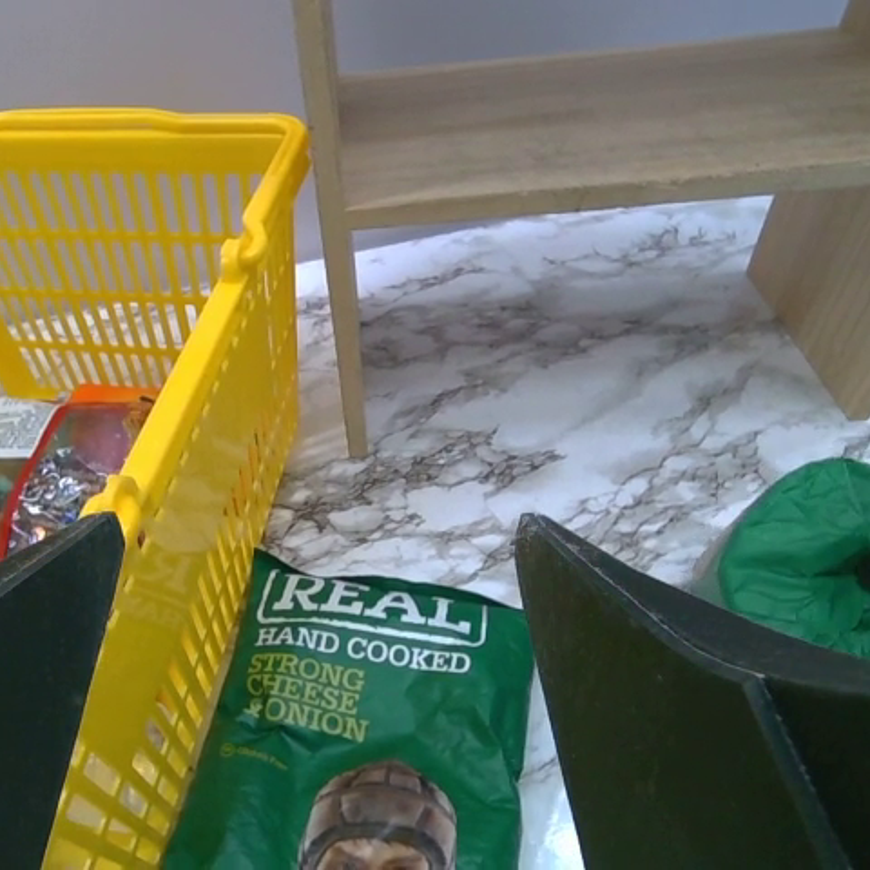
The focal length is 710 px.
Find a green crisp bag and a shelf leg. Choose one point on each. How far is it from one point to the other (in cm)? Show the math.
Green crisp bag: at (367, 738), depth: about 37.6 cm
Shelf leg: at (838, 252), depth: about 52.7 cm
Difference across the image: about 46.8 cm
Depth difference = 52.7 - 37.6 = 15.1 cm
Distance = sqrt(difference across the image^2 + depth difference^2) = sqrt(46.8^2 + 15.1^2) = 49.2 cm
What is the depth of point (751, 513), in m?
0.369
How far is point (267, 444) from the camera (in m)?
0.480
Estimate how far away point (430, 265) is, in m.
0.725
